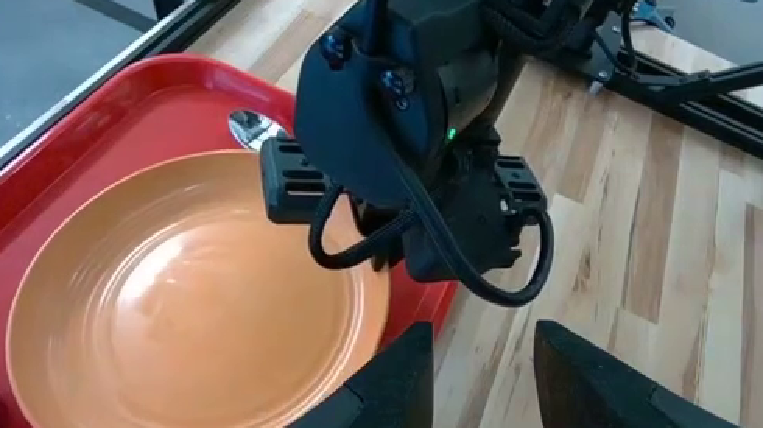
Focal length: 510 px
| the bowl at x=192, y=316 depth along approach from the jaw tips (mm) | 217 |
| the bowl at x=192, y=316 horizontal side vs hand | left |
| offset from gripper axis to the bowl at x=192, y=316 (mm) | 186 to the left, 102 down |
